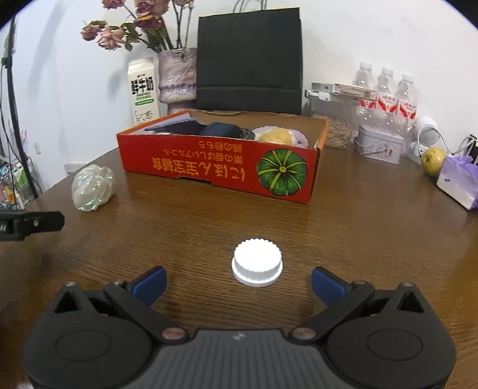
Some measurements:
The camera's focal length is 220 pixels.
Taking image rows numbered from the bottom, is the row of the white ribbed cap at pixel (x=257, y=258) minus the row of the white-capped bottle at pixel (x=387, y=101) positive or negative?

negative

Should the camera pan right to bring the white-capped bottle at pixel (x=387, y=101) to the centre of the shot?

yes

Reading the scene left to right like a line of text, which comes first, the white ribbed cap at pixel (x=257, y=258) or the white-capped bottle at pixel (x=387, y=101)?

the white ribbed cap

